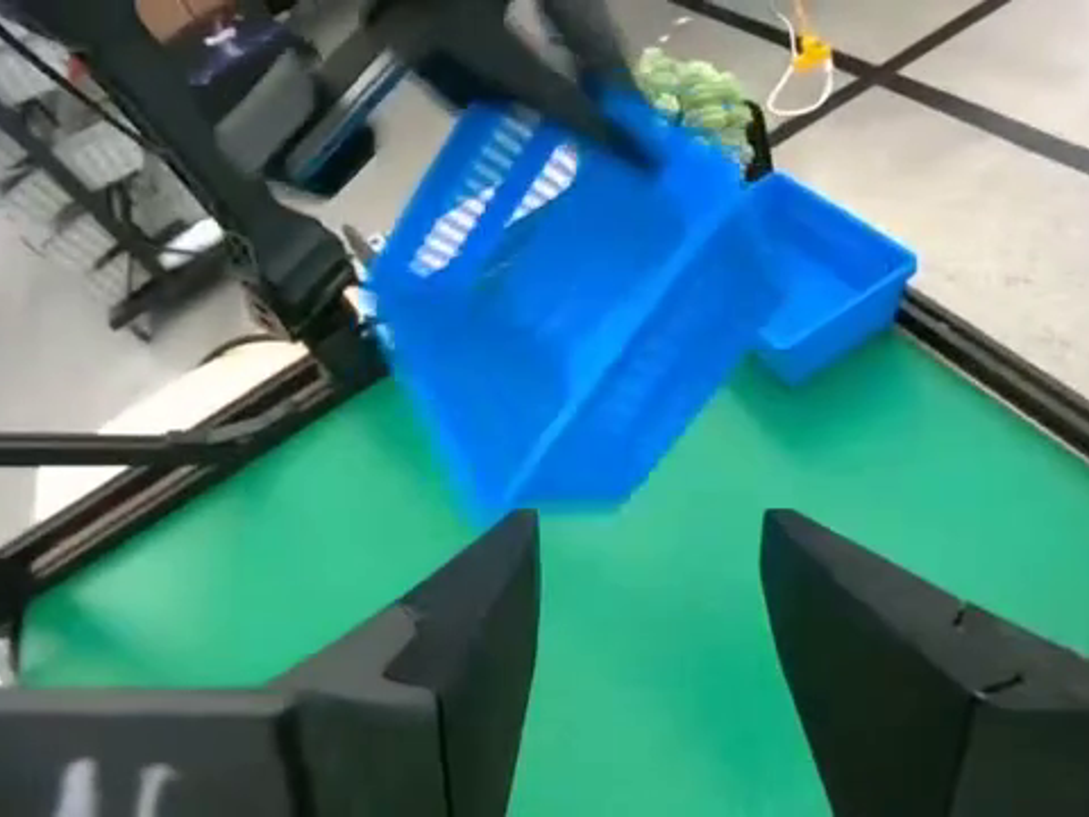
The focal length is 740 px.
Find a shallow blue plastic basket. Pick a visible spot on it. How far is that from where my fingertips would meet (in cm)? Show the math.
Where the fingertips would meet: pixel (651, 540), depth ~ 10.9 cm
Shallow blue plastic basket: pixel (572, 287), depth ~ 28.3 cm
Ahead = object depth - fingertip depth = 28.3 - 10.9 = 17.4 cm
Right of the fingertips ~ -1.3 cm
Down from the fingertips ~ -6.7 cm
Straight-line distance = sqrt(ahead**2 + right**2 + down**2) = sqrt(17.4**2 + (-1.3)**2 + (-6.7)**2) = 18.7 cm
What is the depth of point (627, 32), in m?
2.85
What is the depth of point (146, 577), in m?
0.62
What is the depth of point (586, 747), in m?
0.42
